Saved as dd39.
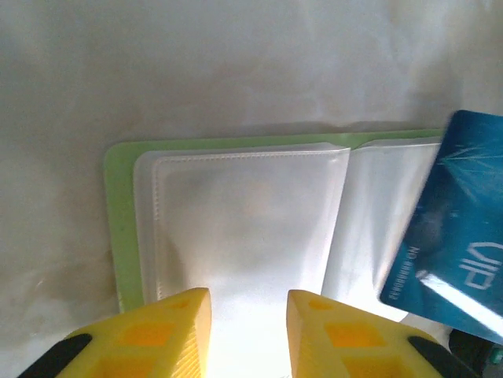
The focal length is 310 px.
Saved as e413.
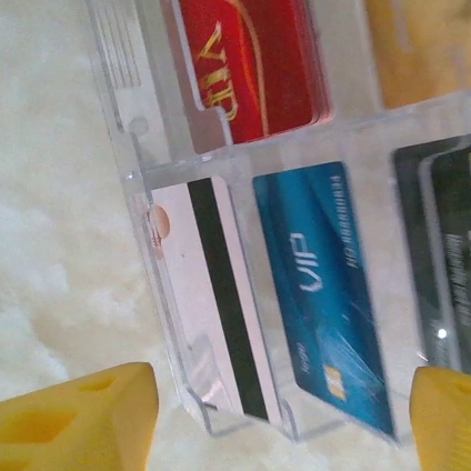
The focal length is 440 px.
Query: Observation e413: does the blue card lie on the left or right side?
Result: Right
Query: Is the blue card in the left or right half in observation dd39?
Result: Right
